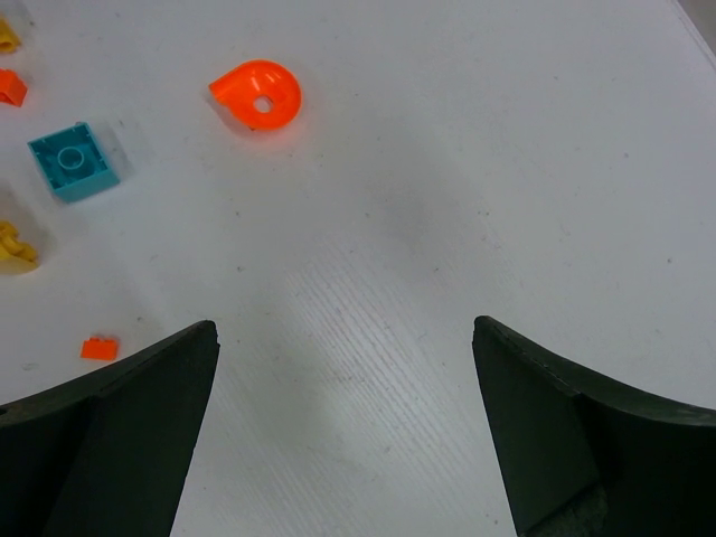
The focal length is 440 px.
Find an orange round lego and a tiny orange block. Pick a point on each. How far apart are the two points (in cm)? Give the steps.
Orange round lego: pixel (260, 92), depth ≈ 27.8 cm
Tiny orange block: pixel (95, 349), depth ≈ 24.2 cm
Difference across the image ≈ 17.7 cm
Depth difference = 27.8 - 24.2 = 3.6 cm
Total distance = sqrt(difference across the image^2 + depth difference^2) = sqrt(17.7^2 + 3.6^2) = 18.1 cm
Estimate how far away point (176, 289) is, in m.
0.262
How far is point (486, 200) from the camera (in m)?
0.322
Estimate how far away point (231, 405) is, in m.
0.259
